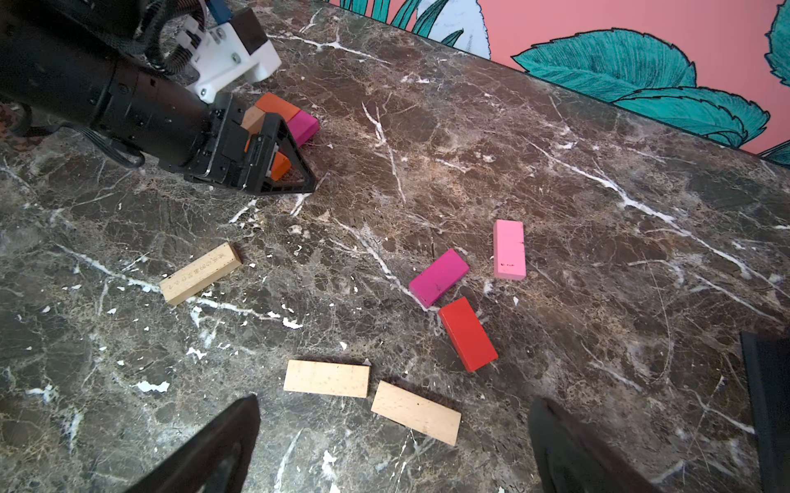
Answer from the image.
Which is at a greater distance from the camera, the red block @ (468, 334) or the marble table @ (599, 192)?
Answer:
marble table
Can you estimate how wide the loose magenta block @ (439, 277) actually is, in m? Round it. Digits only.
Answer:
0.03
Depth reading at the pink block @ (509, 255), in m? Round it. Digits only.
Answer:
0.29
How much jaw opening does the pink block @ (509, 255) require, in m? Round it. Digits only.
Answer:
0.03
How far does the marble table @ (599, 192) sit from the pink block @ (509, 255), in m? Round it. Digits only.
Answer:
0.16
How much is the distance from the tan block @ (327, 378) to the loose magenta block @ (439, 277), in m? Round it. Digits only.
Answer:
0.14
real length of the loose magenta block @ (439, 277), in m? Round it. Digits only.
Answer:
0.06
